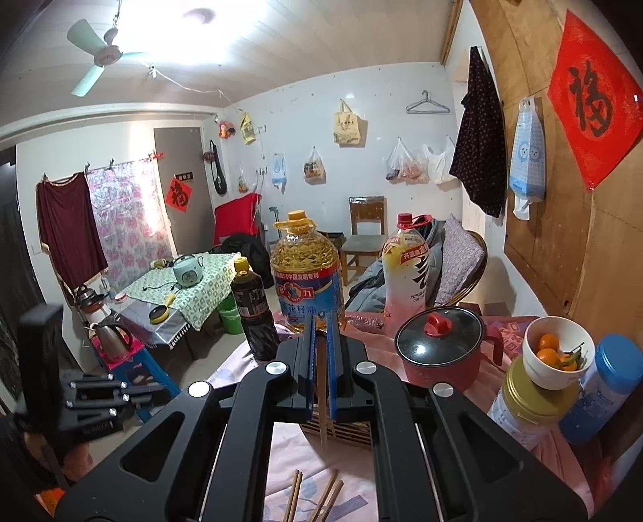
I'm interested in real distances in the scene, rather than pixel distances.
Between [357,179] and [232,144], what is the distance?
64.37 inches

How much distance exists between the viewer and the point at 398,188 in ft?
7.51

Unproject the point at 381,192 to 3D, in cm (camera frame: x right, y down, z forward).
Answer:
(59.4, -64.5, 237.4)

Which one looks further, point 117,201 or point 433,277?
point 117,201

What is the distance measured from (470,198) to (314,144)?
179.1 cm

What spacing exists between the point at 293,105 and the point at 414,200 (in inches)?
64.04

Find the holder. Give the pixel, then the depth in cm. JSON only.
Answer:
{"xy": [342, 432], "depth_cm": 32.2}

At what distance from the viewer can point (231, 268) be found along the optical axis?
1.92 m

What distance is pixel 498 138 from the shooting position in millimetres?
794

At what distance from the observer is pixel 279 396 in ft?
0.23

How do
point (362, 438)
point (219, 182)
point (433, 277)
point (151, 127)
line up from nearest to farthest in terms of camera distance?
point (362, 438) → point (433, 277) → point (151, 127) → point (219, 182)

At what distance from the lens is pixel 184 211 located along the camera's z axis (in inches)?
101.69

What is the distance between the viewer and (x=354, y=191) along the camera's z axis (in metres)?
2.46

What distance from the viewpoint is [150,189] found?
6.777 feet

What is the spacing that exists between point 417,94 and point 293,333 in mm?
2346

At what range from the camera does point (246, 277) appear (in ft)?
1.72

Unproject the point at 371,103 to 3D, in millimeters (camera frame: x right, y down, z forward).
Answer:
(476, -1497, 2045)

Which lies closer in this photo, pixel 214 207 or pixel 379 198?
pixel 379 198

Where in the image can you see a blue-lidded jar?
(603, 385)
